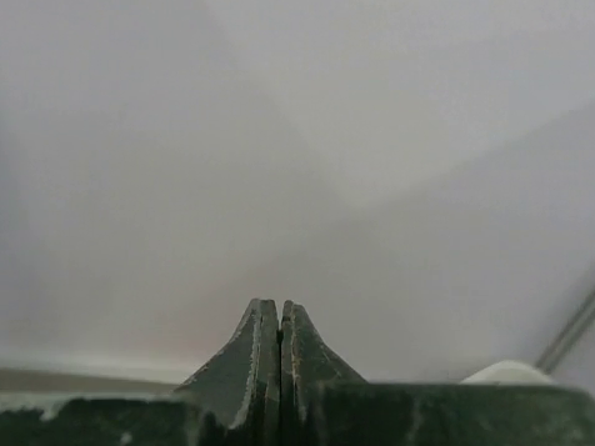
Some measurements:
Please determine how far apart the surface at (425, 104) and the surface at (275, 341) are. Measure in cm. 68.3cm
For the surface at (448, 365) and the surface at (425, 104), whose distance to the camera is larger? the surface at (448, 365)
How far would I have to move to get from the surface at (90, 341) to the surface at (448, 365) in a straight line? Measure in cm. 72.6cm
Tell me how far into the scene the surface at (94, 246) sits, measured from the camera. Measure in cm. 74.7cm
